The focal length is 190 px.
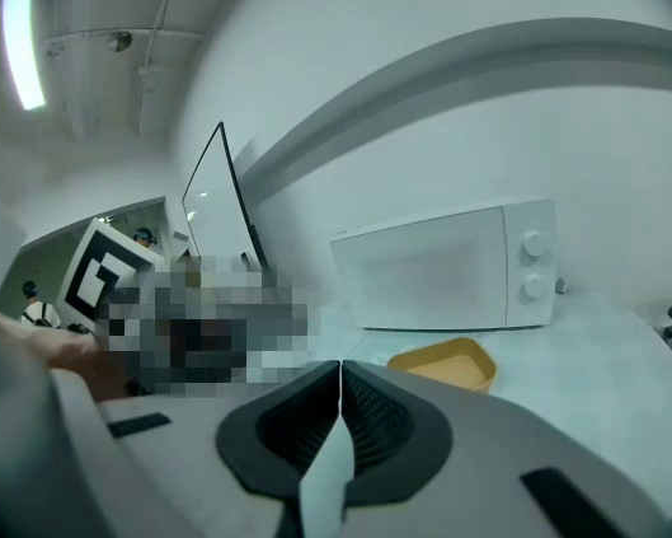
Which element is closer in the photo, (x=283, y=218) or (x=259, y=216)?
(x=283, y=218)

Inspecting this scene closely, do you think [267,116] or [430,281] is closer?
[430,281]

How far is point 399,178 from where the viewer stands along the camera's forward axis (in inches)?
26.03

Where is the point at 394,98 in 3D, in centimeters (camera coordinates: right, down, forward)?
(20.5, -62.7, 55.0)

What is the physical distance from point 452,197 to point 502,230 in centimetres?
38.8

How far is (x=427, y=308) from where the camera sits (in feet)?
1.229

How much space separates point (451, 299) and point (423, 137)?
565 millimetres

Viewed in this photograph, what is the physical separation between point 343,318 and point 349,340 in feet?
0.417

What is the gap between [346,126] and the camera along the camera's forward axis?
0.700 metres

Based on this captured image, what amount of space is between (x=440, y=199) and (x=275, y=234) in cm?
99.9

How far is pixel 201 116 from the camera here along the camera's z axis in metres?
1.125

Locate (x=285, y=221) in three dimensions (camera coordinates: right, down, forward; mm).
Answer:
(-309, -285, 1132)

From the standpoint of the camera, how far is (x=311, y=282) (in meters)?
1.183

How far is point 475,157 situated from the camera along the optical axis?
1.568 ft

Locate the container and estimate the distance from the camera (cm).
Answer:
(442, 363), 30.1 cm

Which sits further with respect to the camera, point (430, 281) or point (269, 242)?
point (269, 242)

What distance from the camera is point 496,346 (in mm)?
281

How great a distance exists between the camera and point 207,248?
1.368 metres
